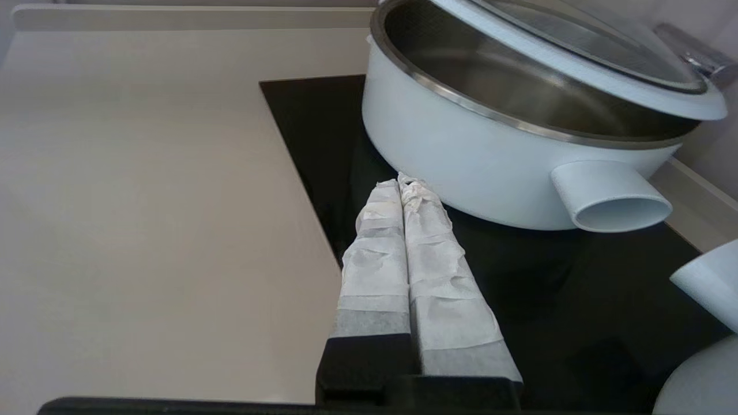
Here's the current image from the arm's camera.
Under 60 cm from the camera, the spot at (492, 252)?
yes
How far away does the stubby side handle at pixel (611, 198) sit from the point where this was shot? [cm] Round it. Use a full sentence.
The stubby side handle at pixel (611, 198) appears at a camera distance of 25 cm.
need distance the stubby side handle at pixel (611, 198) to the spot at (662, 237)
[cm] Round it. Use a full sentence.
Measured in 3D, the distance from the stubby side handle at pixel (611, 198) to the spot at (662, 237) is 18 cm.
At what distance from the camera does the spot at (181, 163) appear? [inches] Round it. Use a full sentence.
The distance from the camera to the spot at (181, 163) is 14 in.
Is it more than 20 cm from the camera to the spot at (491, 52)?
yes
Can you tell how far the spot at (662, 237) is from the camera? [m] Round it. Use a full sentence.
The range from the camera to the spot at (662, 237) is 0.37 m.
